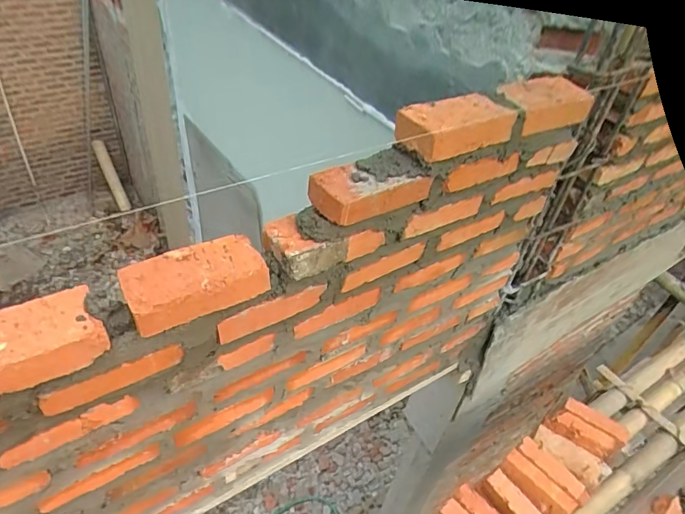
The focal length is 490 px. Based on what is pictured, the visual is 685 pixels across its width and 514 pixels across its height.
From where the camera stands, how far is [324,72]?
1.31 metres

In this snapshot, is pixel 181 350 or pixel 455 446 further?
pixel 455 446

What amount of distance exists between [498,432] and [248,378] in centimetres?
168.8

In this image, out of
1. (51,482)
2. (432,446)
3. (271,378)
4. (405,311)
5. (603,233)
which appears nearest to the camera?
(51,482)

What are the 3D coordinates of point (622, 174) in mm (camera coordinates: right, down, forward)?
(581, -172, 1011)

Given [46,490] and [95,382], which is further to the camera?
[46,490]

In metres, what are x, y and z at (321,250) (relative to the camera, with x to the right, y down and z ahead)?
(-0.027, -0.008, 0.618)

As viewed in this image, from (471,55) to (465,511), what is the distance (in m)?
0.92

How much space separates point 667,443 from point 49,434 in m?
1.60

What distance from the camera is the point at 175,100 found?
101.37 inches

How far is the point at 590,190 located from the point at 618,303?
949mm

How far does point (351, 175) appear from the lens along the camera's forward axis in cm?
62.0

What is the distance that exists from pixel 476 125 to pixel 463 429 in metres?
1.21

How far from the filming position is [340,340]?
79.0cm

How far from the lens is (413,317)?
2.925 ft

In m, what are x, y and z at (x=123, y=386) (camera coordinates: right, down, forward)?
(-0.256, 0.151, 0.569)

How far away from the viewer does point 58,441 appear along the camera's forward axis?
56.8 cm

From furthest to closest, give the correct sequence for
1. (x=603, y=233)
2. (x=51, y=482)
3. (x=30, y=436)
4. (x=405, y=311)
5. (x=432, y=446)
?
(x=432, y=446) → (x=603, y=233) → (x=405, y=311) → (x=51, y=482) → (x=30, y=436)

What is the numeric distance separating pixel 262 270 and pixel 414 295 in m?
0.34

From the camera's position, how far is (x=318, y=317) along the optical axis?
708 millimetres

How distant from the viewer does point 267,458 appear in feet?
3.02

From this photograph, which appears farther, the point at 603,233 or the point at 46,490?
the point at 603,233

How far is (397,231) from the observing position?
2.234ft
